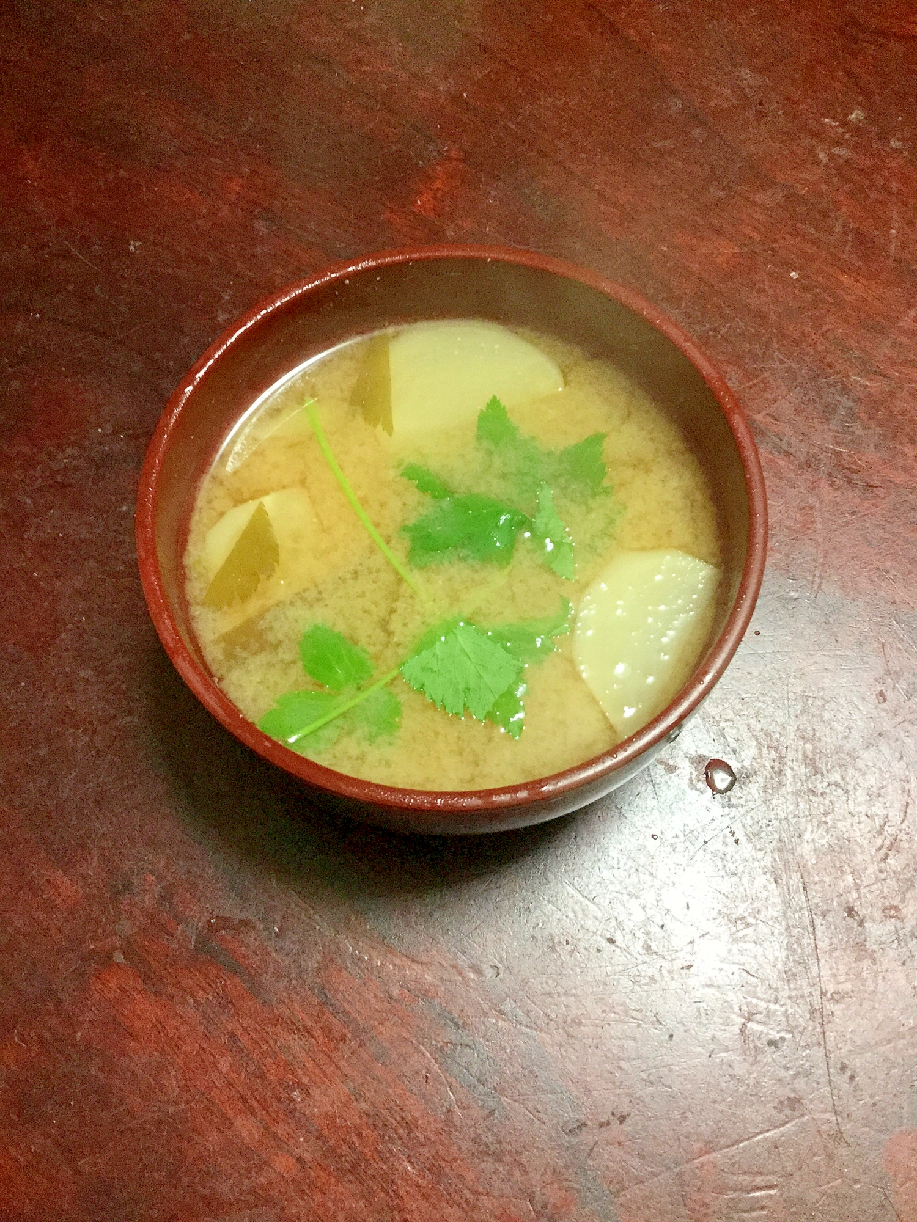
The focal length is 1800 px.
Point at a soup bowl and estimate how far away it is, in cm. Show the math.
Position in the image: (425, 299)
Edge pixels: (151, 451), (763, 514)
Size in pixels = sqrt((763 - 151)^2 + (514 - 451)^2) = 615 px
True size ≈ 12.1 cm
Depth = focal length * true size / size in pixels = 1800 * 12.1 / 615 = 35.4 cm
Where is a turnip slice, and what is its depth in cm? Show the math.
Position in the image: (642, 630)
Edge pixels: (607, 718), (673, 552)
Size in pixels = sqrt((673 - 607)^2 + (718 - 552)^2) = 179 px
True size ≈ 3.4 cm
Depth = focal length * true size / size in pixels = 1800 * 3.4 / 179 = 34.2 cm
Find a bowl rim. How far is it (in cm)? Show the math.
Position in the image: (468, 795)
Edge pixels: (140, 546), (762, 566)
Size in pixels = sqrt((762 - 140)^2 + (566 - 546)^2) = 622 px
True size ≈ 11.2 cm
Depth = focal length * true size / size in pixels = 1800 * 11.2 / 622 = 32.4 cm
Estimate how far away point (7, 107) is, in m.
0.429
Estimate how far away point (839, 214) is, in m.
0.413
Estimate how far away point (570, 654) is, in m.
0.346
